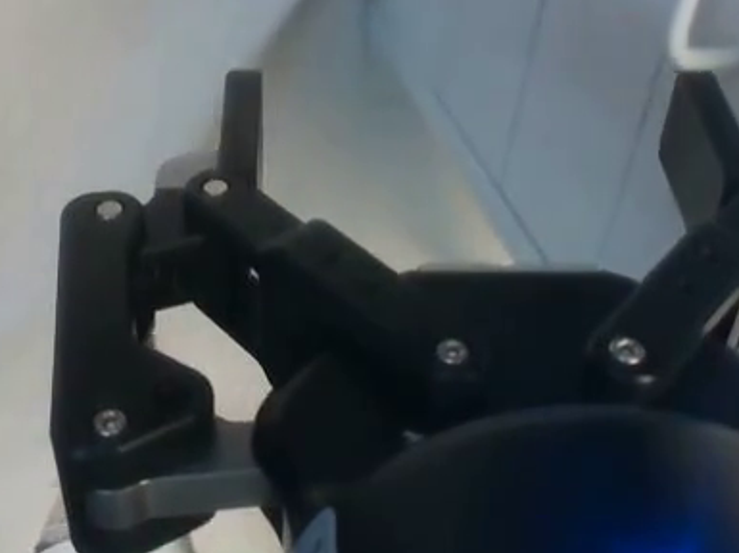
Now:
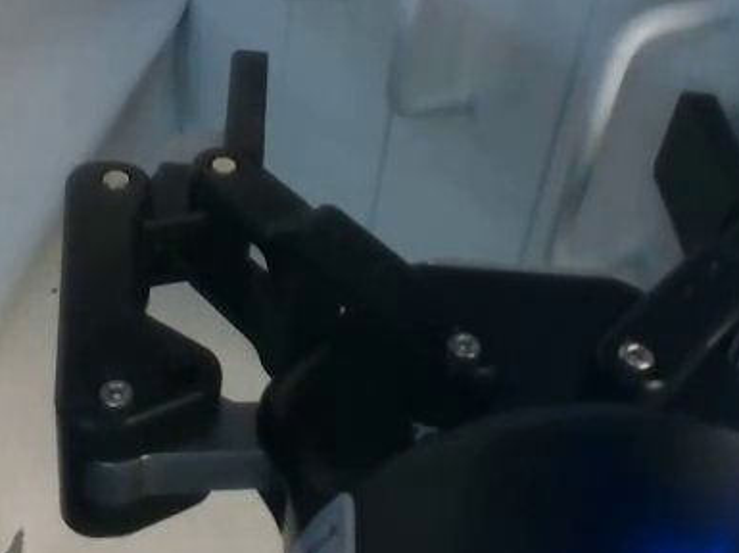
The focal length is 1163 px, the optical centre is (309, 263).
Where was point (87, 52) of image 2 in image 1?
out of view
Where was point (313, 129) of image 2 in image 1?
out of view
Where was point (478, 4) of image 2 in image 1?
out of view
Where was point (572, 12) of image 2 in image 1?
out of view
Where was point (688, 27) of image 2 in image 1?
out of view
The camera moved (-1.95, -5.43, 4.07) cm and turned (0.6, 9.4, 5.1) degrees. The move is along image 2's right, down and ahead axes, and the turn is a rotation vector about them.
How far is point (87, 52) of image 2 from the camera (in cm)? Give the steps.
Same point in image 1: out of view, so can't triangulate
Depth ≈ 50.0 cm
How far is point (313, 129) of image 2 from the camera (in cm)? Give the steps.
Same point in image 1: out of view, so can't triangulate
Depth ≈ 42.2 cm
